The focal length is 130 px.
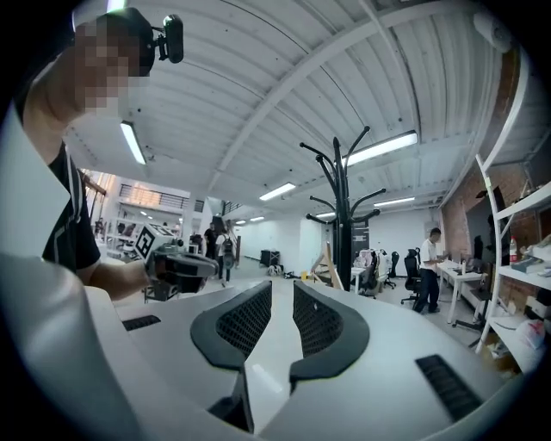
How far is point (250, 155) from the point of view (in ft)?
7.611

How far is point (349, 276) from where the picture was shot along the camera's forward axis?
40.2cm

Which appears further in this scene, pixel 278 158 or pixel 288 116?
pixel 278 158

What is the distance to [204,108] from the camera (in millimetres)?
1265

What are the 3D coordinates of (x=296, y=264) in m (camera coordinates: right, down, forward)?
(0.569, 1.660, 4.538)

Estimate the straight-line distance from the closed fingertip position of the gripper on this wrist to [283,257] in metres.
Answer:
5.047

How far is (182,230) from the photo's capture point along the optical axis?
10.390 feet

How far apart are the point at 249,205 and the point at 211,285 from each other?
269.5 centimetres

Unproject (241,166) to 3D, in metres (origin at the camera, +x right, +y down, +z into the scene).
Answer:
(-0.876, -1.169, 2.697)

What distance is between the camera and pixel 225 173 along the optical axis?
9.324ft

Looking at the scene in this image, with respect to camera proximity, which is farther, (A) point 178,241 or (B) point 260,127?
(B) point 260,127

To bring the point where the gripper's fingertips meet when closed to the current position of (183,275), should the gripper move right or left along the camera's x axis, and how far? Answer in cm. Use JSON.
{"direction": "left", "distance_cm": 15.4}

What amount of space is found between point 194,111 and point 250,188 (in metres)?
2.494

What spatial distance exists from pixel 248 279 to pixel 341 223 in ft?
13.906

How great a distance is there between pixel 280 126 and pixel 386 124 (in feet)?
5.013

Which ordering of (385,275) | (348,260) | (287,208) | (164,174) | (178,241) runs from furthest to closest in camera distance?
(287,208)
(164,174)
(385,275)
(348,260)
(178,241)

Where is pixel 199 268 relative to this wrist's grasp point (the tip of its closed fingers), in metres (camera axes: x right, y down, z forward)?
(-0.127, 0.028, 0.079)

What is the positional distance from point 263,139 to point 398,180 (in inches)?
131.07

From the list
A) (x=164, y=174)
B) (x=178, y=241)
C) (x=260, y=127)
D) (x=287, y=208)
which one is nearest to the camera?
(x=178, y=241)

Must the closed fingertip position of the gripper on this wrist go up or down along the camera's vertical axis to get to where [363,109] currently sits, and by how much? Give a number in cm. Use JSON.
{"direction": "up", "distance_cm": 141.4}

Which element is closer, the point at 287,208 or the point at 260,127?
the point at 260,127

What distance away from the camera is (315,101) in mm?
1190

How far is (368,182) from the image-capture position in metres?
2.899

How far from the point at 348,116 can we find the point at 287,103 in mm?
798

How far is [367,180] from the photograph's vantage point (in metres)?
2.840

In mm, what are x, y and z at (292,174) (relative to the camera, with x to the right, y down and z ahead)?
(265, -1045, 2921)

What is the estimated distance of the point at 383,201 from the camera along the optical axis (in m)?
3.188
